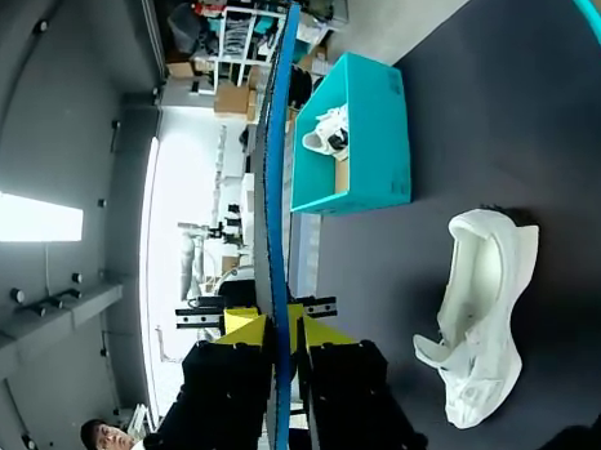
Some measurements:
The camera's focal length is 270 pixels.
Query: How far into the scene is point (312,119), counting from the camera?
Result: It's about 782 mm away.
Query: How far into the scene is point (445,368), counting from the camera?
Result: It's about 200 mm away.
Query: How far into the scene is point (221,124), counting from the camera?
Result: It's about 4457 mm away.
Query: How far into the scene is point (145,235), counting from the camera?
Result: It's about 4237 mm away.
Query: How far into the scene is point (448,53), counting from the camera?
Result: It's about 359 mm away.
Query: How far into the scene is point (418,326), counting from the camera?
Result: It's about 434 mm away.
